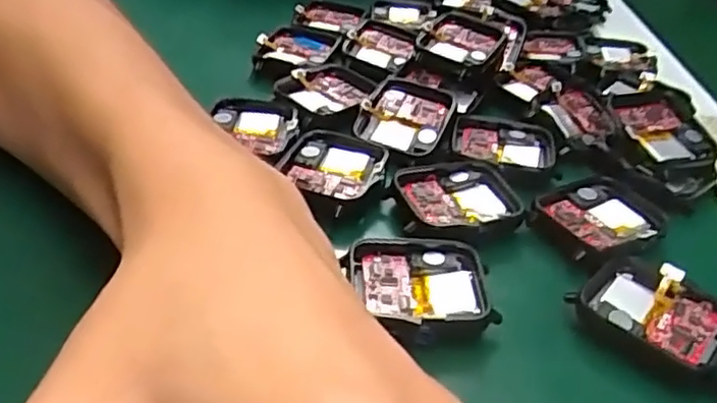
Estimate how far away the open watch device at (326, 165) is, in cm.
26.2
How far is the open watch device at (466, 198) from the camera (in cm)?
25.0
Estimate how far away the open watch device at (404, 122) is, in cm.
28.9
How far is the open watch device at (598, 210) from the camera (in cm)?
25.0
